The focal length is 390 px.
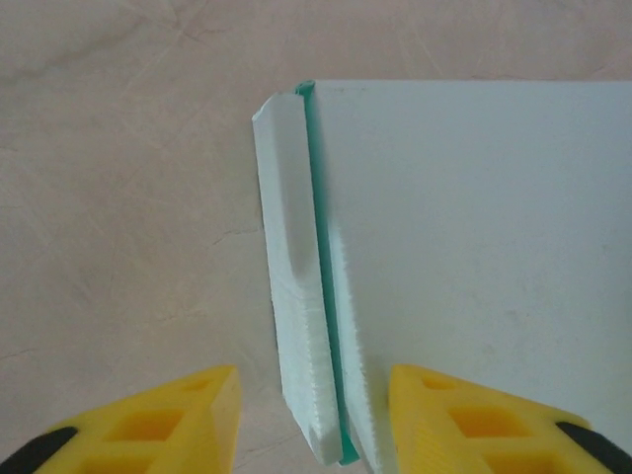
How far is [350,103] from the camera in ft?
0.362

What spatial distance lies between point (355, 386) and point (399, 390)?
22mm

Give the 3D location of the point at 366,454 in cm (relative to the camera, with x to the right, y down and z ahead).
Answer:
(1.5, 5.7, 10.2)

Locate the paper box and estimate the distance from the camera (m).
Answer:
(474, 248), 0.122 m

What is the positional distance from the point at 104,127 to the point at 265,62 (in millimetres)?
55

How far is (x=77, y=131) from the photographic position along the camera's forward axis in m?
0.110

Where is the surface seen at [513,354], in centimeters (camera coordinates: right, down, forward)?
(6.6, 3.7, 12.4)

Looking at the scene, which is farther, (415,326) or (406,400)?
(415,326)

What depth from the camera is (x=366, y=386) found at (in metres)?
0.101

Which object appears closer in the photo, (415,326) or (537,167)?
(415,326)

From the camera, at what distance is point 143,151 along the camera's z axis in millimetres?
117

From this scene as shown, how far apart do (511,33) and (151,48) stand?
0.150 meters

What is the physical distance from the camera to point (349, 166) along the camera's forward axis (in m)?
0.107

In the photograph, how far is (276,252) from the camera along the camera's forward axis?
119 mm

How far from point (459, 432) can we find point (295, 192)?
0.209 ft

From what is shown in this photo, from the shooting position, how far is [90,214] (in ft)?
0.372

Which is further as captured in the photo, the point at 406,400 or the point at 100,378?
the point at 100,378

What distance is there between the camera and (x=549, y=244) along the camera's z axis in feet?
0.439
